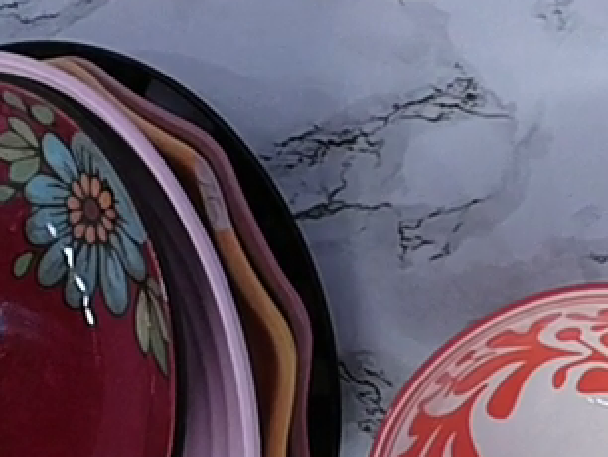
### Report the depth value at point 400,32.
0.211 meters.

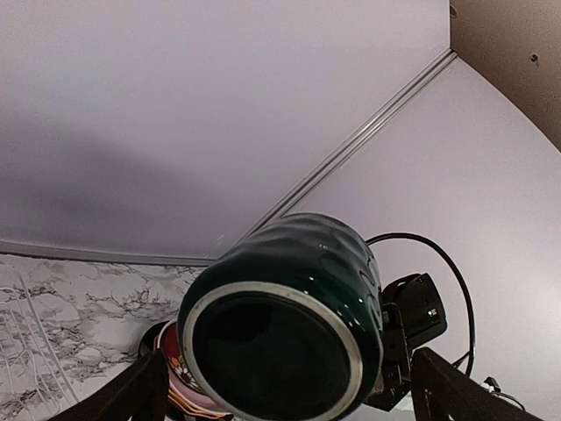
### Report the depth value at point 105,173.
0.414 meters.

